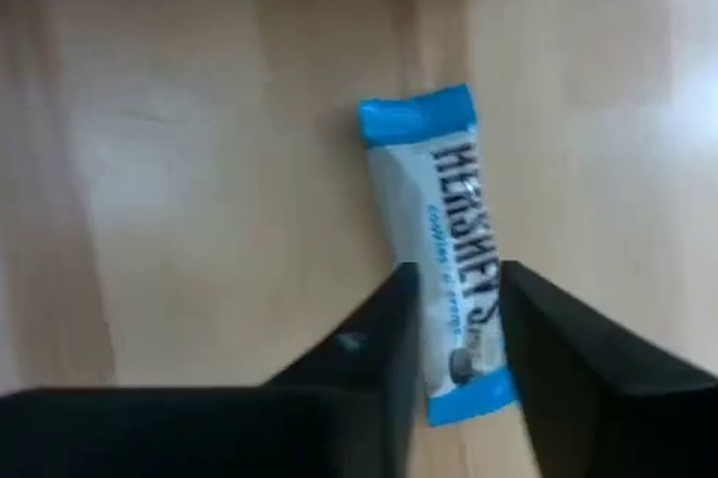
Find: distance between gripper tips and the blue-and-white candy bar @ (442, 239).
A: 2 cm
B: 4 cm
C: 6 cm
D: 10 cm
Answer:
A: 2 cm
